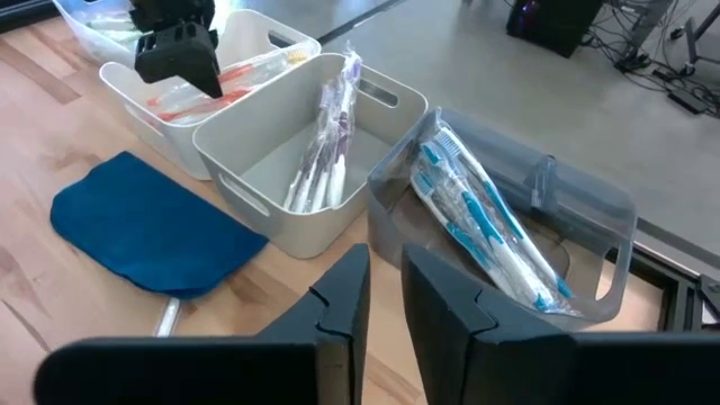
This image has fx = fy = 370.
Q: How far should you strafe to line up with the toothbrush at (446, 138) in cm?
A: right 7.2
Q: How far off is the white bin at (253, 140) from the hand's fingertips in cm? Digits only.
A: 29.8
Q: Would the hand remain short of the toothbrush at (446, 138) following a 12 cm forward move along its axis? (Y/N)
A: Y
